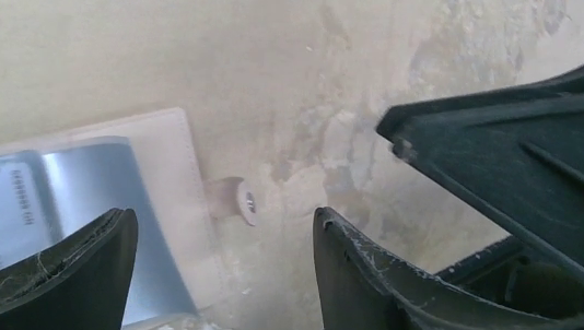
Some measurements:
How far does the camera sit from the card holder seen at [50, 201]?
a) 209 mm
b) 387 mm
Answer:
a
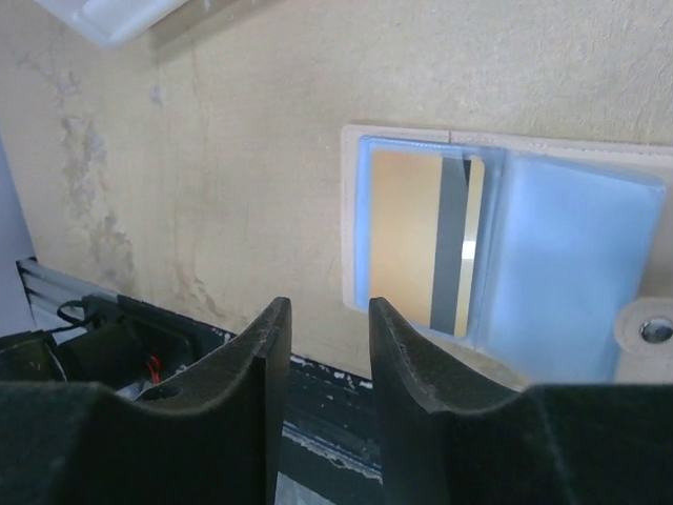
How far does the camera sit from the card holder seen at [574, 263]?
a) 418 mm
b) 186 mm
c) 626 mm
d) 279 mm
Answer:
b
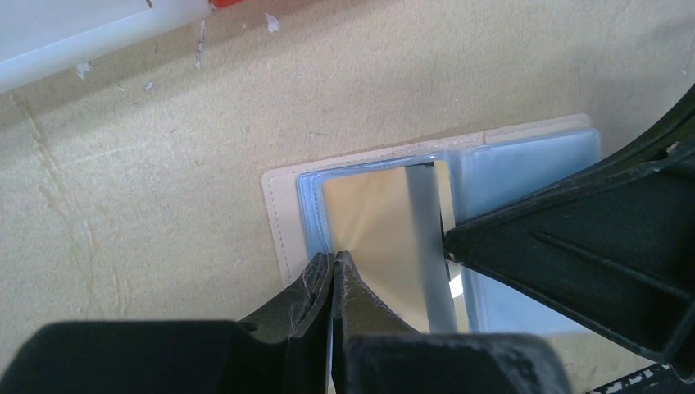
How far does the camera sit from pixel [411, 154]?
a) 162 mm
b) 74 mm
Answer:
a
